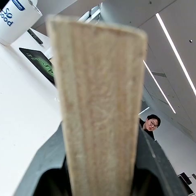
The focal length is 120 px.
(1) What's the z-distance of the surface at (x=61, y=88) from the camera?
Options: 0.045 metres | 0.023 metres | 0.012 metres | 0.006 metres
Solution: 0.045 metres
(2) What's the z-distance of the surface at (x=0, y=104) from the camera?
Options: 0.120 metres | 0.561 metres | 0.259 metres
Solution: 0.259 metres
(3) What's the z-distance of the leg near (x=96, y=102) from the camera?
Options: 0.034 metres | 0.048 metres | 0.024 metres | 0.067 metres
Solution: 0.048 metres
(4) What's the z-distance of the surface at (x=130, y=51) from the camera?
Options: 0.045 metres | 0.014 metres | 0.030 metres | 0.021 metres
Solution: 0.045 metres
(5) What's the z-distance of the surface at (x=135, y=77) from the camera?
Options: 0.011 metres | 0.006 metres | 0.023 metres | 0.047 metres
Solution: 0.047 metres
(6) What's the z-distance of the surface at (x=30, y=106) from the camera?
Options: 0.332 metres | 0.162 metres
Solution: 0.332 metres
